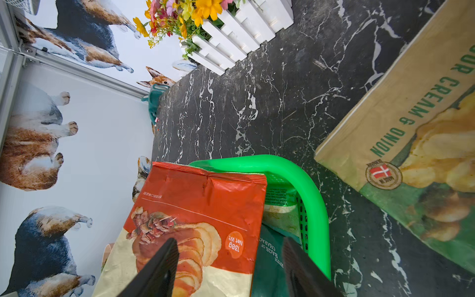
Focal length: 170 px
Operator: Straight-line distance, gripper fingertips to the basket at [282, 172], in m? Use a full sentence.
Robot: The distance separating the basket at [282, 172] from the fingertips is 0.108 metres.
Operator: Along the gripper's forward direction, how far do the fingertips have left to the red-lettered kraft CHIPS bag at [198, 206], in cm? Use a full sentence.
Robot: The forward distance from the fingertips along the gripper's axis to the red-lettered kraft CHIPS bag at [198, 206] is 9.6 centimetres.
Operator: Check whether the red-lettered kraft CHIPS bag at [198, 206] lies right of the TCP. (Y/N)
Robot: N
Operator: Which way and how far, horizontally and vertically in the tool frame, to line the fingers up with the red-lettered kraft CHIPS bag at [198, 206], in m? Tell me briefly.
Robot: Go 0.042 metres to the left and 0.066 metres down.
